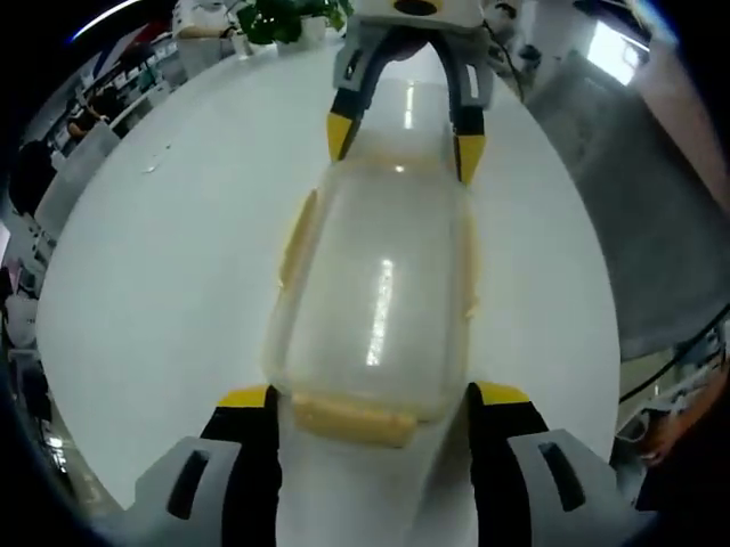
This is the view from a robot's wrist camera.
the surface at <265, 162> vs the surface at <407, 107> nearer: the surface at <265, 162>
the surface at <422, 133> → the surface at <339, 458> length: 28.5 cm
distant one of the surface at <339, 458>, the surface at <293, 188>: the surface at <293, 188>
distance from the surface at <572, 217> to the surface at <293, 188>: 26.6 cm
the surface at <422, 133> z distance from camera: 22.1 cm
depth diff the surface at <572, 217> - the surface at <351, 381>: 5.1 cm
